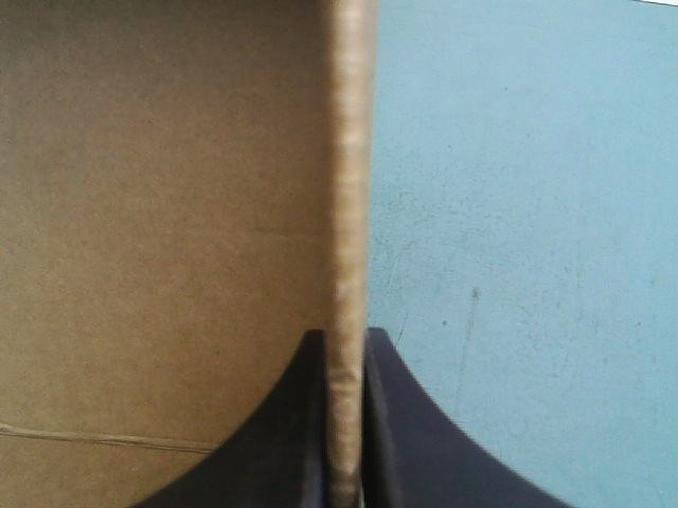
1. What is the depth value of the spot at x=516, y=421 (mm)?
406
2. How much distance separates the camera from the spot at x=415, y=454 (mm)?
71
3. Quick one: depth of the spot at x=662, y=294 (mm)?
439
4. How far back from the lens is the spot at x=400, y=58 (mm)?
536
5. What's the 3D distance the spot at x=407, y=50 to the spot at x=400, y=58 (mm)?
13
